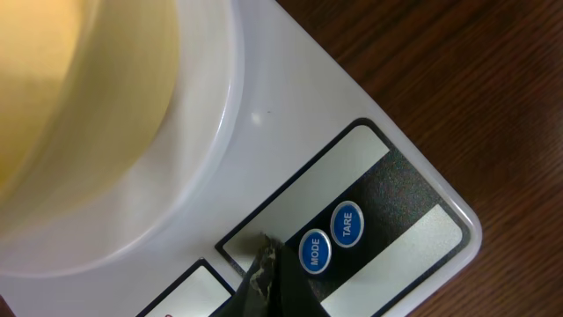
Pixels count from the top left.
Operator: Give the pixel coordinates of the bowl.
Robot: (80, 98)
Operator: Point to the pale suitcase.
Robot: Pale suitcase not visible.
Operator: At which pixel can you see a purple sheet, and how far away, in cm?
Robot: No purple sheet in this image.
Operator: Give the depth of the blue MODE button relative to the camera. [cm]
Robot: 9.7
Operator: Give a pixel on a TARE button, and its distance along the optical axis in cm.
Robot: (347, 223), 9.6 centimetres
